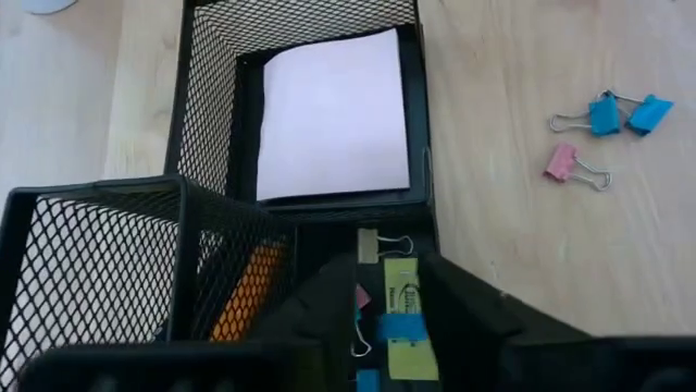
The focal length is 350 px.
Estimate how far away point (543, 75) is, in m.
0.16
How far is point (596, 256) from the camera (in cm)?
14.2
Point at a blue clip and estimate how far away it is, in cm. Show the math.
Position in the image: (654, 109)
Endpoints: (634, 130), (662, 99)
Apparent size = sqrt((662 - 634)**2 + (130 - 99)**2) = 42 px
Real size ~ 1.7 cm
Distance from the camera = focal length * real size / apparent size = 350 * 1.7 / 42 = 14.2 cm
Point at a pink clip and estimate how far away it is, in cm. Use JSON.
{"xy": [559, 169], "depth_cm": 15.2}
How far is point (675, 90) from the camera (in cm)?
14.8
